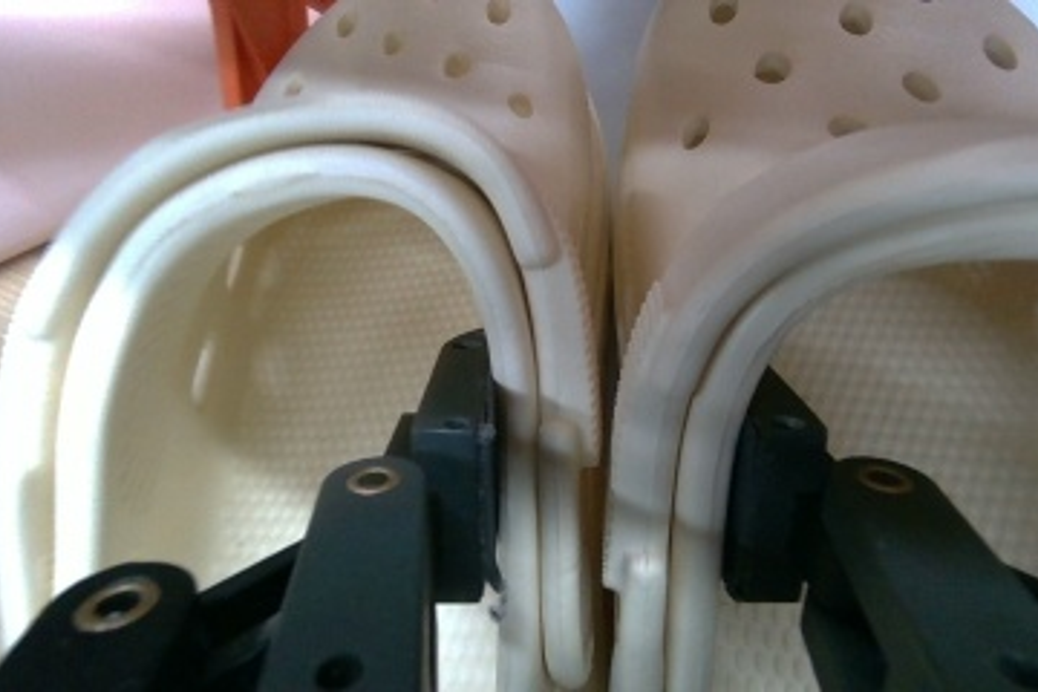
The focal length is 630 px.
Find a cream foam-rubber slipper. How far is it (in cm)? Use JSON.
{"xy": [361, 220], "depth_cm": 17.1}
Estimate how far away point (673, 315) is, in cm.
7.1
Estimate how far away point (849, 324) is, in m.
0.133
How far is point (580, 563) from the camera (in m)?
0.088
